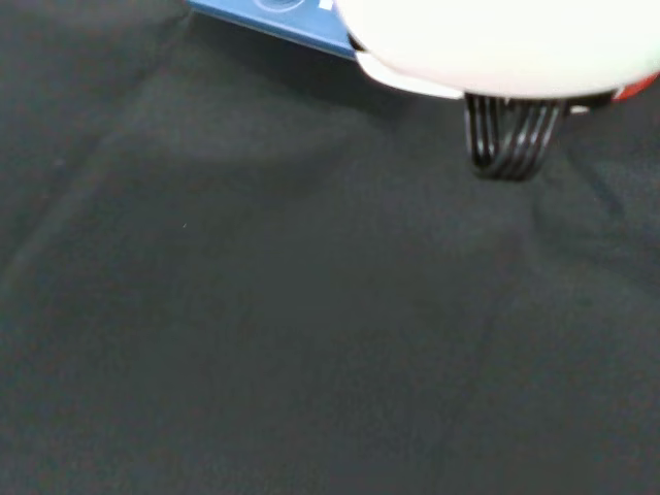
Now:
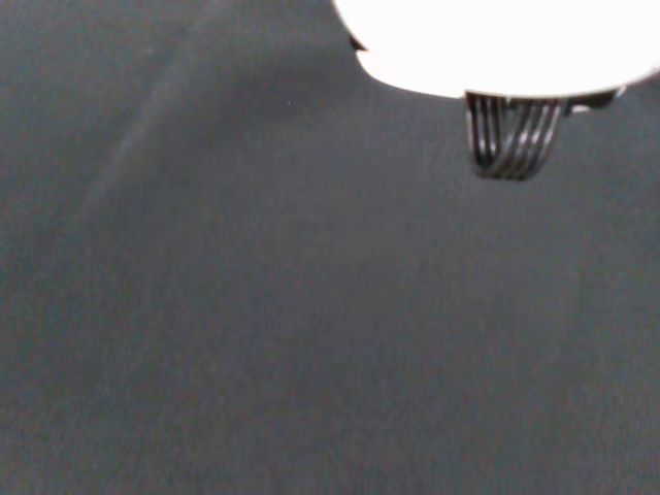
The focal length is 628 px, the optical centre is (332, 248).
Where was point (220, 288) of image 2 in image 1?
[93, 419]
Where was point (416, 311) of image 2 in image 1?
[276, 465]
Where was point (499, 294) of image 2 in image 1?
[362, 455]
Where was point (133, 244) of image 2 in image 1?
[22, 363]
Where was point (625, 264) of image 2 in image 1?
[493, 435]
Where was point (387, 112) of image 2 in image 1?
[287, 243]
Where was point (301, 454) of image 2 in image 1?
out of view
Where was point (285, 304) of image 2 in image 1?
[151, 443]
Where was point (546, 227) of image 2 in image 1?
[420, 384]
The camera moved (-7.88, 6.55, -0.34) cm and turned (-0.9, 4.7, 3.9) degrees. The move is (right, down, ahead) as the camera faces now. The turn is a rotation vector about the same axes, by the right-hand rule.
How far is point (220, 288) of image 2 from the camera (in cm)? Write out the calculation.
In image 1: (93, 419)
Lens distortion: small
Corrected for the turn = (93, 419) rotated by (0.9, -4.7, -3.9) degrees = (46, 432)
Disparity in x = 46 − 220 = -174 px
Pixels from centre = 46 − 332 = -286 px
Depth = (focal length × move right − pixels from centre × move ahead) ÷ disparity = (628 × (-7.88) − (-286) × (-0.34)) ÷ (-174) = (-4948.64 − 97.24) ÷ (-174) = -5045.88 ÷ (-174) = 29.0 cm
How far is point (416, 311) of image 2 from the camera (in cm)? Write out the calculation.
In image 1: (276, 465)
Lens distortion: small
Corrected for the turn = (276, 465) rotated by (0.9, -4.7, -3.9) degrees = (239, 461)
Disparity in x = 239 − 416 = -177 px
Pixels from centre = 239 − 332 = -93 px
Depth = (focal length × move right − pixels from centre × move ahead) ÷ disparity = (628 × (-7.88) − (-93) × (-0.34)) ÷ (-177) = (-4948.64 − 31.62) ÷ (-177) = -4980.26 ÷ (-177) = 28.1 cm
